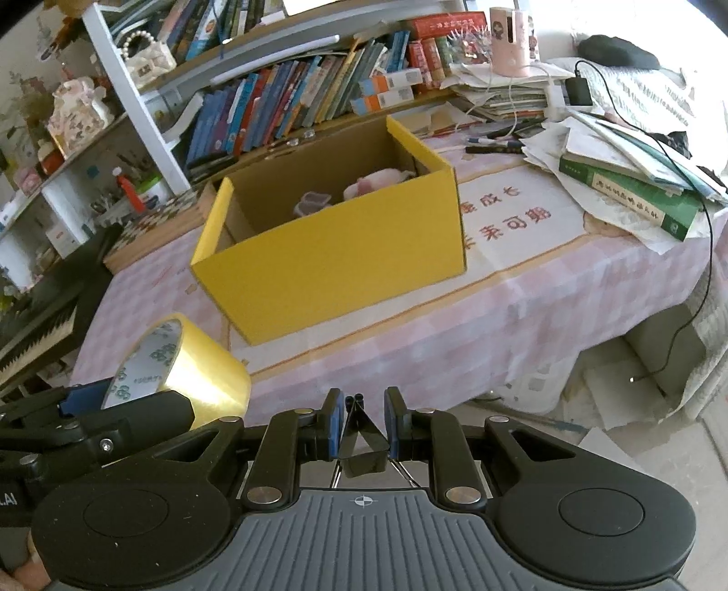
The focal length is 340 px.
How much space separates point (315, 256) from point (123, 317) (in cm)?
43.8

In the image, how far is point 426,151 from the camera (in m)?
0.297

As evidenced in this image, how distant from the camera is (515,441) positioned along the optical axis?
7.7 centimetres

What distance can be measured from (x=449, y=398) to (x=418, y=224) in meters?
0.211

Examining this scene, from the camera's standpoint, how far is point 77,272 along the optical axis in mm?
646

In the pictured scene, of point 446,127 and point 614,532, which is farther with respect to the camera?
point 446,127

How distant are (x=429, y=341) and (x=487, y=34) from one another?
85.6cm

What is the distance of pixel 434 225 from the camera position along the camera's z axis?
29.0 centimetres

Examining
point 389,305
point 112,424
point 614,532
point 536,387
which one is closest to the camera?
point 614,532

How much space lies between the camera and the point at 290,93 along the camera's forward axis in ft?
2.235

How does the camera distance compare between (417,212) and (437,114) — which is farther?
(437,114)

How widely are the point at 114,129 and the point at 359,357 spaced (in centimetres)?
107.6

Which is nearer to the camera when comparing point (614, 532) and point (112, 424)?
point (614, 532)

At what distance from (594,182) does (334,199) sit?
1.215 feet

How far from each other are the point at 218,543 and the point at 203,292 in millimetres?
469

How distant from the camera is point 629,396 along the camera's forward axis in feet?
2.656

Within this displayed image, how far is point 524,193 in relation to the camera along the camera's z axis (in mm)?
403

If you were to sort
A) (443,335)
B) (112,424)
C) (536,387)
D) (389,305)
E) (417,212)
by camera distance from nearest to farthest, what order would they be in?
1. (112,424)
2. (417,212)
3. (443,335)
4. (389,305)
5. (536,387)

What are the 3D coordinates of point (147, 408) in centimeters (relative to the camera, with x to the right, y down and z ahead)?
(-7.9, 3.4, 10.2)

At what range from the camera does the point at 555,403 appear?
892 millimetres

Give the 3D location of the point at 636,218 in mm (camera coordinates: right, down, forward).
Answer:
(336, -119, 310)

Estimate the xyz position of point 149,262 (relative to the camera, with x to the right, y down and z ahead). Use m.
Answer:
(-0.449, -0.108, 0.599)

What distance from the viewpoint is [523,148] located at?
1.481 ft
